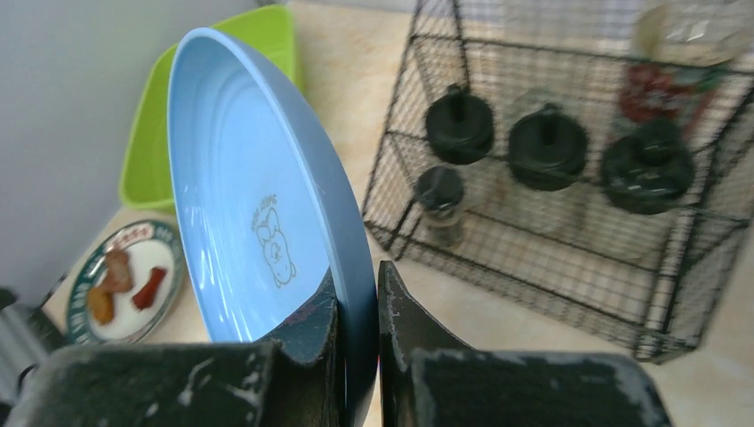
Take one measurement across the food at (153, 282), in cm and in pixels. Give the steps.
Real size: about 6.1 cm
Edges: (137, 308), (163, 269)
Size in the image = sqrt((163 - 137)^2 + (308 - 269)^2) = 47 px
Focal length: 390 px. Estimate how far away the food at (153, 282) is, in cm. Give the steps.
Distance from the camera = focal length * real size / size in the image = 390 * 6.1 / 47 = 50.6 cm
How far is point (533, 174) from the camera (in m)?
0.297
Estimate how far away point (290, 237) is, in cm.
18.0
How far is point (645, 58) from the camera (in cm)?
25.4
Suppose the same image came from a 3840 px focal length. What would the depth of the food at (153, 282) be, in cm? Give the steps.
Distance from the camera = focal length * real size / size in the image = 3840 * 6.1 / 47 = 498.4 cm
